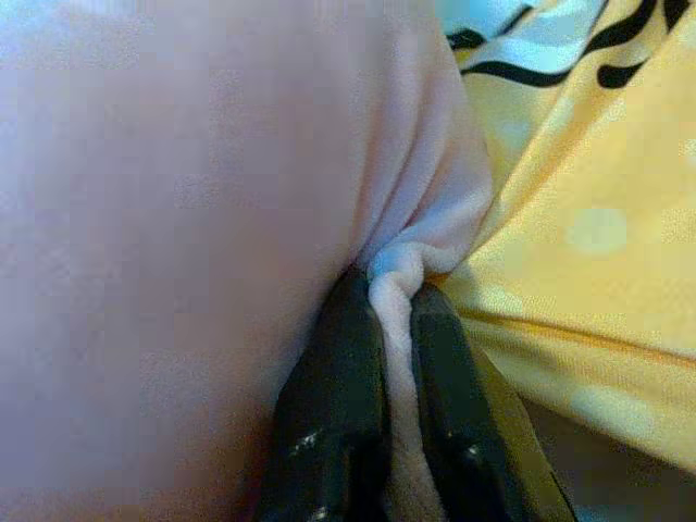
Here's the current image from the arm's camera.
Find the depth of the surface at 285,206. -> 7.0 centimeters
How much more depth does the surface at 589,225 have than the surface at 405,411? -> 2.5 centimeters
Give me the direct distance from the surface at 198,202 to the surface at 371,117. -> 3.6 centimeters
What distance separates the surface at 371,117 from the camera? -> 8.0 centimeters
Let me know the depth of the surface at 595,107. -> 10.0 centimeters
